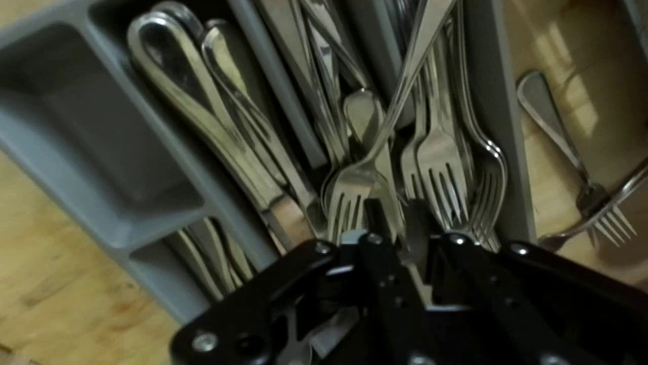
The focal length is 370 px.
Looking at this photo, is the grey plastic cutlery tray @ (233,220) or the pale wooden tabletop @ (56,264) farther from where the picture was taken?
The pale wooden tabletop is the farther one.
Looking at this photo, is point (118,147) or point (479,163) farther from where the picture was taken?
Point (479,163) is the farther one.
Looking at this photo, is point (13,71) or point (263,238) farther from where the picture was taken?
Point (263,238) is the farther one.
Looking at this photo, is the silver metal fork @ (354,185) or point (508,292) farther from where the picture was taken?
The silver metal fork @ (354,185) is the farther one.
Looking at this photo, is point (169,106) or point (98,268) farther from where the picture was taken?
Point (98,268) is the farther one.
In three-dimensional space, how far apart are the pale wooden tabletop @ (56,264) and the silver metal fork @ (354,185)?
Close to 221 mm.
